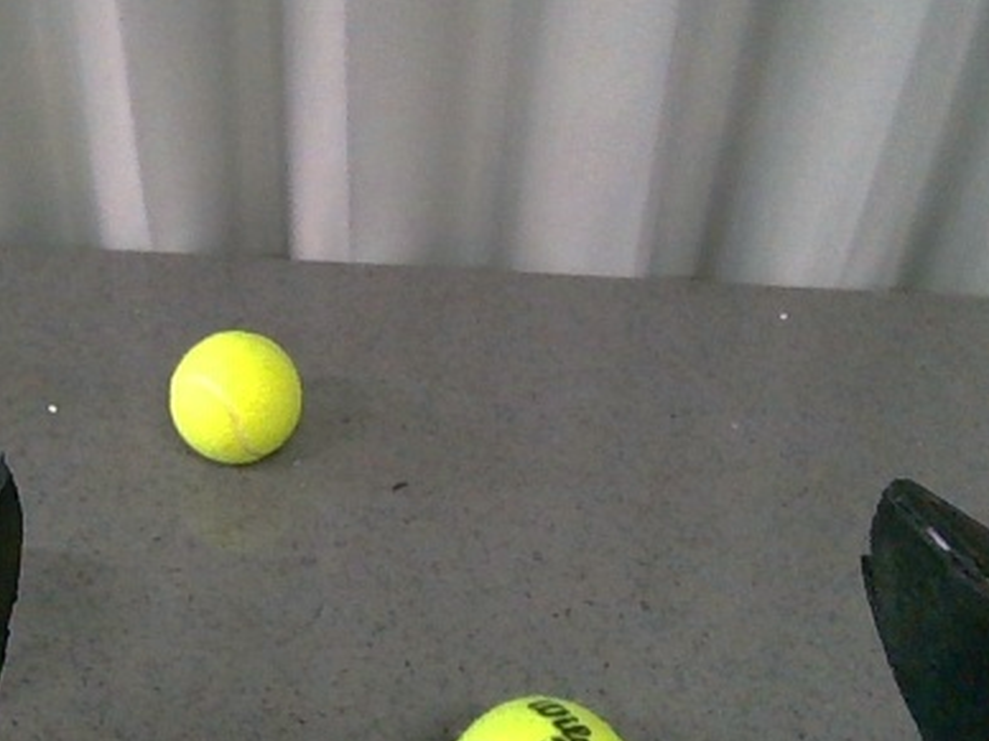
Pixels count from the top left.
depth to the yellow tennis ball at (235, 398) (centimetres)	50.0
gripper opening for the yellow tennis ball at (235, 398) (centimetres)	6.4
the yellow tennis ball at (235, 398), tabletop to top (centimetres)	6.0
